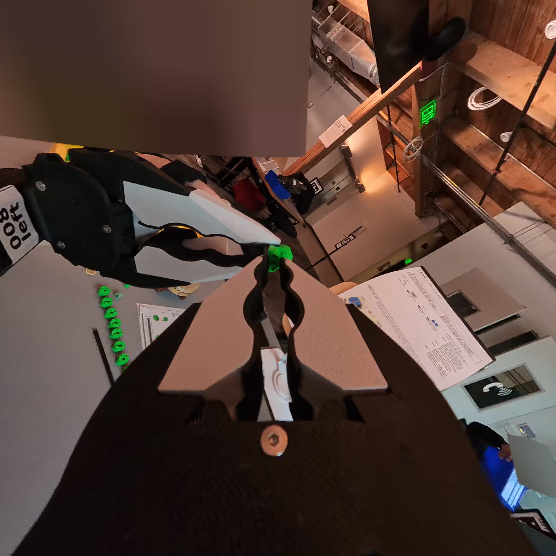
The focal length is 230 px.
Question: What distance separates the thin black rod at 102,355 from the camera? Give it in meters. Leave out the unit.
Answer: 0.354

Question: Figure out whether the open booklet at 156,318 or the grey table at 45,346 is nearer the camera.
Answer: grey table

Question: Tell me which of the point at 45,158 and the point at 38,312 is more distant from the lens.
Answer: point at 38,312

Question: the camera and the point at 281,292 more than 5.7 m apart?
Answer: No

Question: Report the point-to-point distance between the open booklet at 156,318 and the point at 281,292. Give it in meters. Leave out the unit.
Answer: 2.550

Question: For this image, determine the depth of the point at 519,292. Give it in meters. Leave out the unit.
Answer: 3.461

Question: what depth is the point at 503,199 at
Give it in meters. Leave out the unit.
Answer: 4.063

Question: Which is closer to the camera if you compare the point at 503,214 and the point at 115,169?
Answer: point at 115,169

